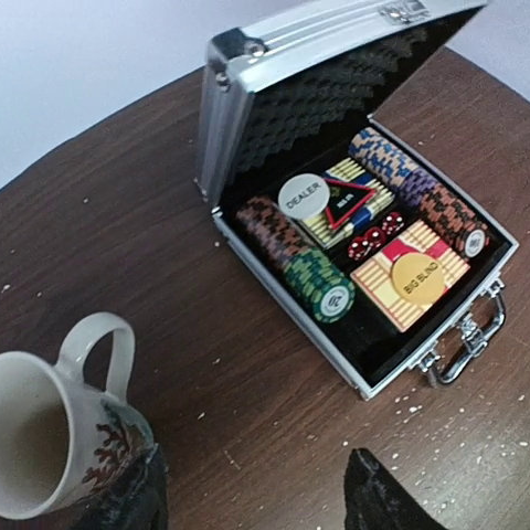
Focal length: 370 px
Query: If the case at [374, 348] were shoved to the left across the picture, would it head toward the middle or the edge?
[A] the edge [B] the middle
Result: B
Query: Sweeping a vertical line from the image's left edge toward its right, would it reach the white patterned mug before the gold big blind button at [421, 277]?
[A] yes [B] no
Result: A
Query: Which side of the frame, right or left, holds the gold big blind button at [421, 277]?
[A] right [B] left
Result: A
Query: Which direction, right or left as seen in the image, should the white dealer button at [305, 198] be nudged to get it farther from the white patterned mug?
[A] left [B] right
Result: B
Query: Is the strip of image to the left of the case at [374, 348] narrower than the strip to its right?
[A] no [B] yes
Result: A
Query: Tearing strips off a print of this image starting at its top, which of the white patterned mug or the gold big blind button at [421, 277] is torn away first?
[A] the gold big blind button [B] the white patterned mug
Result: A
